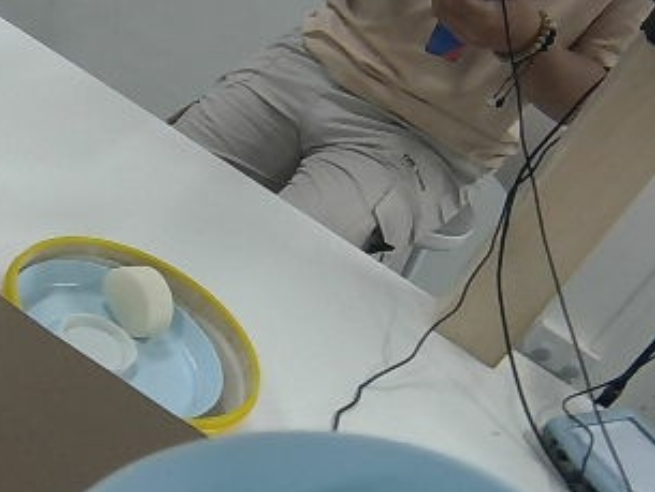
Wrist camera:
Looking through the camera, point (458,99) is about 148 cm away.
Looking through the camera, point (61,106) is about 118 cm away.
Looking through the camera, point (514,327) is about 120 cm away.
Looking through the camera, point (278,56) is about 158 cm away.
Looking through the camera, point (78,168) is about 107 cm away.
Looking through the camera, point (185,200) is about 115 cm away.
